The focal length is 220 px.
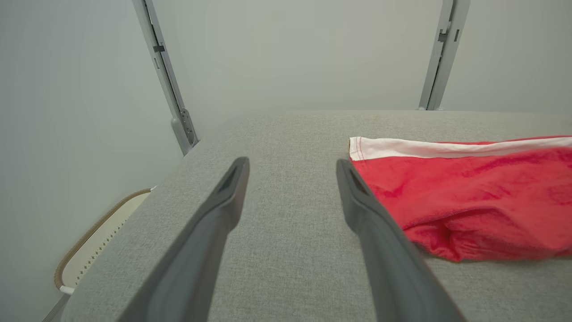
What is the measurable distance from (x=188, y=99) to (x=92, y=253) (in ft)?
2.105

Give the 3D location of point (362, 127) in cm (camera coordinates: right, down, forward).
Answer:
(14.6, -5.2, 41.2)

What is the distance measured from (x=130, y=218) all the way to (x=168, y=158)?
576 mm

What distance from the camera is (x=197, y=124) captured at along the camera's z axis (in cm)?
100.2

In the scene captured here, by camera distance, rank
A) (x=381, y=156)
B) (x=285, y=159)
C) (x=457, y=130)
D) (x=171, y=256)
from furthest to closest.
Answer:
(x=457, y=130) → (x=285, y=159) → (x=381, y=156) → (x=171, y=256)

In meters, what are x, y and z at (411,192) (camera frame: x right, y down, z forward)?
(0.147, 0.043, 0.252)

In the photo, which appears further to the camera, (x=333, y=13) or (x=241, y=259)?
(x=333, y=13)

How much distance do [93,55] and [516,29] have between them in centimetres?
120.7

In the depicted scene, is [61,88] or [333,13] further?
[333,13]

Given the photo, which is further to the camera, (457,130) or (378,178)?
(457,130)

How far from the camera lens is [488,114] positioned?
43.9cm

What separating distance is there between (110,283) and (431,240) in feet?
1.048

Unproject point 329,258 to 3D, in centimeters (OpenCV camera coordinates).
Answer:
(4.3, 10.1, 21.3)

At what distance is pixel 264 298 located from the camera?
7.60 inches

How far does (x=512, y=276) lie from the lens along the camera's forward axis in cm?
18.1

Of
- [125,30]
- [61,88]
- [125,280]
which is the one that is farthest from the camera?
[125,30]

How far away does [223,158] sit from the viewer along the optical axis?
14.76 inches

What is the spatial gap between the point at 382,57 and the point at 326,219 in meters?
0.699

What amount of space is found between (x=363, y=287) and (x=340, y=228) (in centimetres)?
5.9

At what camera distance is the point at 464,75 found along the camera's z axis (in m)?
0.721

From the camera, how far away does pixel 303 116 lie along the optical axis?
19.37 inches

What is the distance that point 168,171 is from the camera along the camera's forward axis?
82.9 centimetres

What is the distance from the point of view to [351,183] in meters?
0.092
